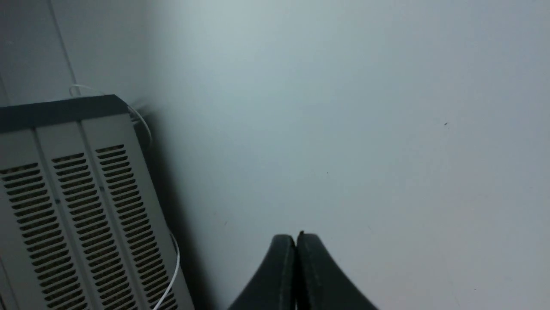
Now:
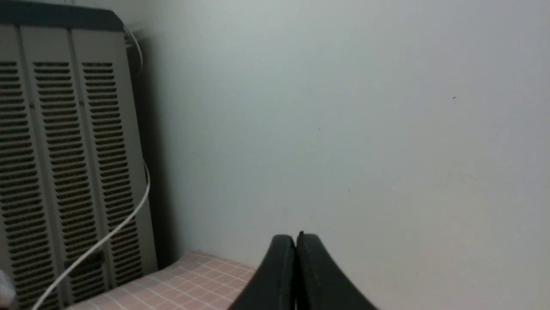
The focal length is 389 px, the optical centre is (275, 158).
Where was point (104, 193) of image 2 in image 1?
[138, 271]
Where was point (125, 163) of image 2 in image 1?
[153, 238]
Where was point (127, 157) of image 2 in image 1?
[153, 231]
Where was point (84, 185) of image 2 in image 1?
[118, 267]
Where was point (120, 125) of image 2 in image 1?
[141, 202]
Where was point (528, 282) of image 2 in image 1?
out of view
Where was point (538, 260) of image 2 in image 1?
out of view
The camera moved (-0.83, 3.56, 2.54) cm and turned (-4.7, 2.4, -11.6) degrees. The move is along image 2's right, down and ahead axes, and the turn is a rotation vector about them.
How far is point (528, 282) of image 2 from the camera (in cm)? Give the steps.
Same point in image 1: out of view, so can't triangulate
Depth by eye: about 54.6 cm
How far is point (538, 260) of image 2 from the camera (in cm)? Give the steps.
Same point in image 1: out of view, so can't triangulate
Depth by eye: about 52.9 cm
